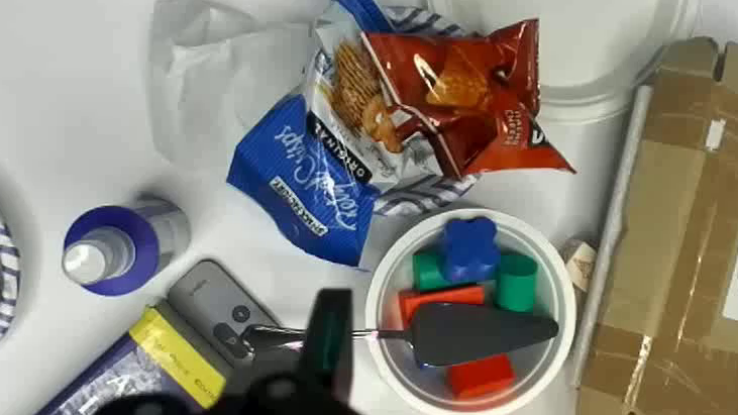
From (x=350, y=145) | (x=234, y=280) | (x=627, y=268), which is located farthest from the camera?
(x=234, y=280)

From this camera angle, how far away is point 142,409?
0.11 meters

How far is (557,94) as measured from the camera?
57.1 cm

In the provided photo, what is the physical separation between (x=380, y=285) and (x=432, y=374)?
93 millimetres

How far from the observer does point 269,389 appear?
0.11 metres

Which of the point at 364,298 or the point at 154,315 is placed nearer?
the point at 154,315

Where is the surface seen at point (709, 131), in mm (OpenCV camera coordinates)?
(240, -53, 513)

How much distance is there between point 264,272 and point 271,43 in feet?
0.55

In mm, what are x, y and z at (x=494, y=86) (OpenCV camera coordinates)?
(81, -78, 475)

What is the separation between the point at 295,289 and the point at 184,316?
0.08 metres

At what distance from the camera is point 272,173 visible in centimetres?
46.0

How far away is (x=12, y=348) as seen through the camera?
1.794 feet

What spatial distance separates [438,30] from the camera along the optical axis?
1.728 ft

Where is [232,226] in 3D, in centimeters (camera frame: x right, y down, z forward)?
(-10.1, 1.5, 55.9)

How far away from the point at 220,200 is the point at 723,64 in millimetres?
381

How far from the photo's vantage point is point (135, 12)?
543 mm

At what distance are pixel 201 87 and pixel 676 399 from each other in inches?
16.19

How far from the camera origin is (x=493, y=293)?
562 mm

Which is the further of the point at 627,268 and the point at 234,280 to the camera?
the point at 234,280

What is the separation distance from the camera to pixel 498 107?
46.6 centimetres

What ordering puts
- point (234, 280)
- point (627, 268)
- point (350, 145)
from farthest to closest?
point (234, 280), point (627, 268), point (350, 145)

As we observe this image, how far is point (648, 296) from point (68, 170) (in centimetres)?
42.4

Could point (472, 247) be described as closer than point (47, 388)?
Yes
